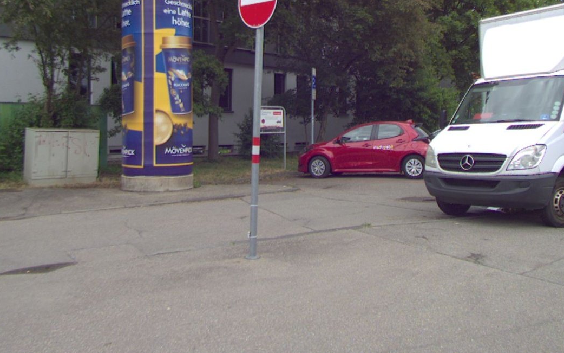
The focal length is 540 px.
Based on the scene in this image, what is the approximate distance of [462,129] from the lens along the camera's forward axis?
26.9ft

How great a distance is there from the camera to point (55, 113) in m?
13.3

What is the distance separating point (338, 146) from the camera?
14.5 m

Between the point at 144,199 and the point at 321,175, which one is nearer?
the point at 144,199

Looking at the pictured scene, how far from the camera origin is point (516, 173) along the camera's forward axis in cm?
722

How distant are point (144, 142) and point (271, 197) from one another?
2667 mm

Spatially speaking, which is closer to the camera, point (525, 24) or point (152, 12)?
point (525, 24)

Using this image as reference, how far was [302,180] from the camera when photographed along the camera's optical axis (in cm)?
1340

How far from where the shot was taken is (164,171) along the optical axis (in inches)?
411

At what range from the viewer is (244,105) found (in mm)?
22619

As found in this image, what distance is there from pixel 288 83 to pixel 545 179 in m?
18.1

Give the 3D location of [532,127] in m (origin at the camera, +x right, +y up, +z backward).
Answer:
(3.49, 0.66, -7.47)

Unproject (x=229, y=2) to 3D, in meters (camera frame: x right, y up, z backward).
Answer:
(-1.64, 5.23, -16.39)

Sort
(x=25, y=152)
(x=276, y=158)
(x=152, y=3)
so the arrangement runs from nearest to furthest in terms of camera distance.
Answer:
(x=152, y=3) → (x=25, y=152) → (x=276, y=158)

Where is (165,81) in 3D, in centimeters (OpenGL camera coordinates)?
(-225, 177, -1025)

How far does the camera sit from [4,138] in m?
12.5

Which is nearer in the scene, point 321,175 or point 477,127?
point 477,127

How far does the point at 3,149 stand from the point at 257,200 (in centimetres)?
694

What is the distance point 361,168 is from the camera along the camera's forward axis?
46.8 ft

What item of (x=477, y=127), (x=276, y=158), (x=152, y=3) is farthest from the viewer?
(x=276, y=158)

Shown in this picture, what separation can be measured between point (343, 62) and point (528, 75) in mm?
12447

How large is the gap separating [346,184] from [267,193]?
283 cm

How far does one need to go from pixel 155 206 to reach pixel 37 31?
18.5 feet
